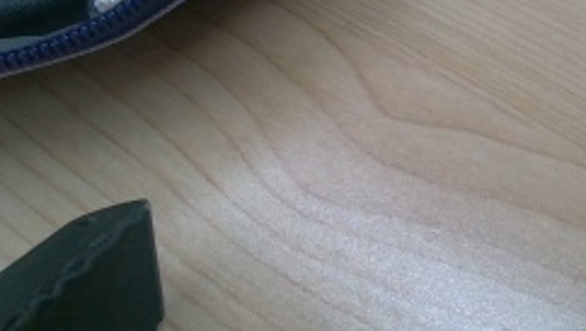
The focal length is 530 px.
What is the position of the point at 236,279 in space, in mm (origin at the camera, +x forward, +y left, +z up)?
(101, 10, -22)

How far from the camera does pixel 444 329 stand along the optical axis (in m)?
0.091

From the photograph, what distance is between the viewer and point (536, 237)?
96mm

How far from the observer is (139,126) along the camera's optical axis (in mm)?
121

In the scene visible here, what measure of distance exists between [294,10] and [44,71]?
60 millimetres

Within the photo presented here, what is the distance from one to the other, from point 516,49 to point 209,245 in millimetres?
82

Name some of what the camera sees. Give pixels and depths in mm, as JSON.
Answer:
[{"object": "wooden table", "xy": [487, 117], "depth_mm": 111}]

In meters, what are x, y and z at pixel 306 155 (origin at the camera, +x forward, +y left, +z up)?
(0.112, -0.003, 0.002)

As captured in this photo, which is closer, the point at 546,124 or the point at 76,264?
the point at 76,264

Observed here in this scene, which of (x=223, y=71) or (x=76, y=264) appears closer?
(x=76, y=264)

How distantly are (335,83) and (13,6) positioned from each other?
0.072m

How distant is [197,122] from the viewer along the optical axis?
0.393 ft

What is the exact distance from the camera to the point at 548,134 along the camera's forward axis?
10.7cm

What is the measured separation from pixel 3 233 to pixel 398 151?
8.1 centimetres

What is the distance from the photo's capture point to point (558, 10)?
12.3 cm

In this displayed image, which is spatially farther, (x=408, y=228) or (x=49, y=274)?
(x=408, y=228)

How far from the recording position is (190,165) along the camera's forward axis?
0.115m

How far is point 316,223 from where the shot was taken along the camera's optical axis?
0.104 metres
